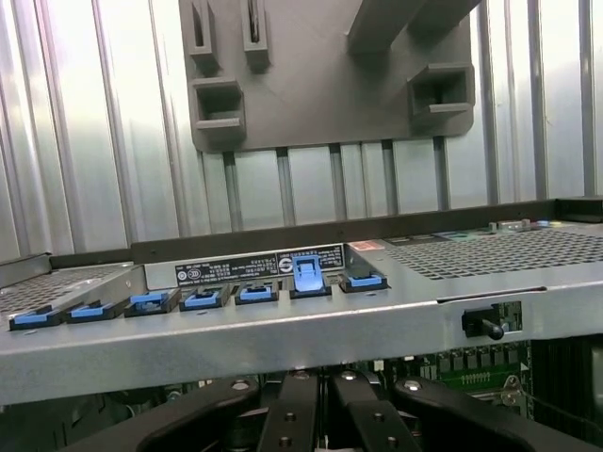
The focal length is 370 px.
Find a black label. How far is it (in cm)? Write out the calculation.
Location: (273, 264)
Edge pixels: (258, 254), (261, 277)
Size in pixels = sqrt((261 - 258)**2 + (277 - 254)**2) = 23 px
Actual size ~ 1.7 cm
Depth = focal length * actual size / size in pixels = 370 * 1.7 / 23 = 27.3 cm
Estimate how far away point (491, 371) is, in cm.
27.6
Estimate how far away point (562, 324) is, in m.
0.118
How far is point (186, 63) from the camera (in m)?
0.259
